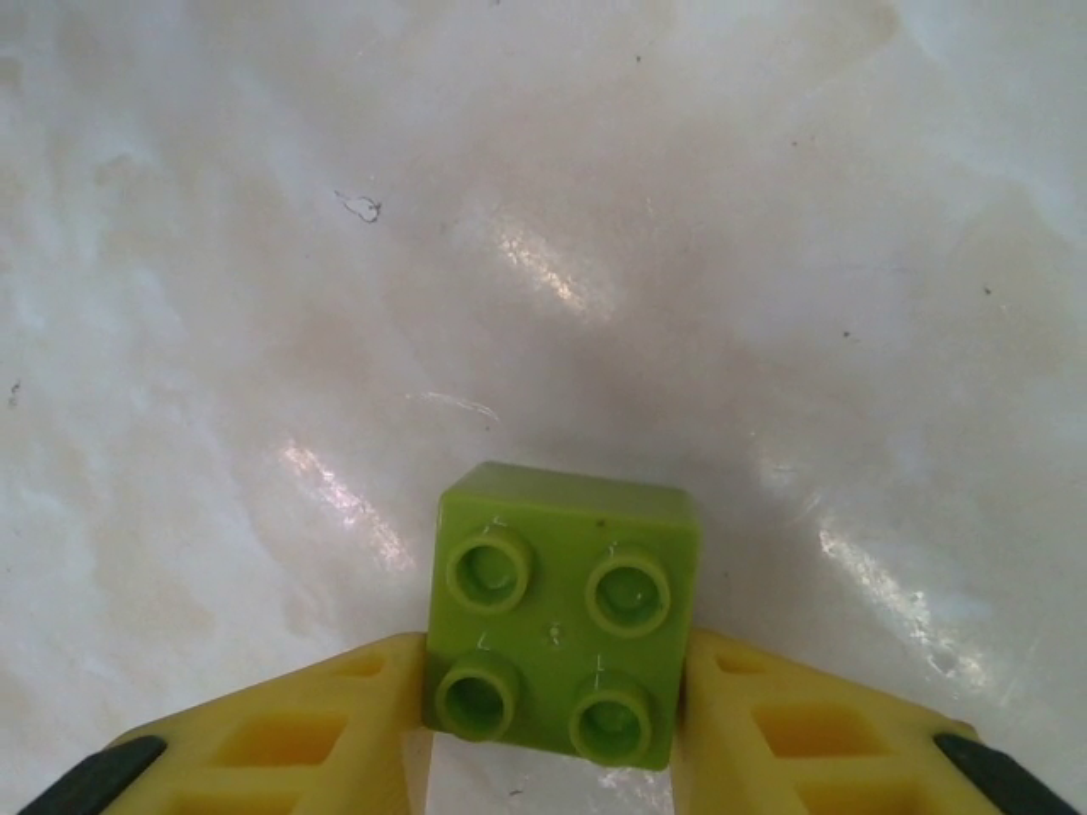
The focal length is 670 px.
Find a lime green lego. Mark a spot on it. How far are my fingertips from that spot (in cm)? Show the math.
Where the fingertips would meet: pixel (548, 667), depth: about 9.3 cm
Lime green lego: pixel (564, 590), depth: about 7.9 cm
Forward = object depth - fingertip depth = 7.9 - 9.3 = -1.4 cm
Right of the fingertips: about 0.2 cm
Down from the fingertips: about -1.5 cm
Total distance = sqrt(forward^2 + right^2 + down^2) = sqrt((-1.4)^2 + 0.2^2 + (-1.5)^2) = 2.1 cm
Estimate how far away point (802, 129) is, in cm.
8.9
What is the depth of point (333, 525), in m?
0.10
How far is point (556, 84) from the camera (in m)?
0.09
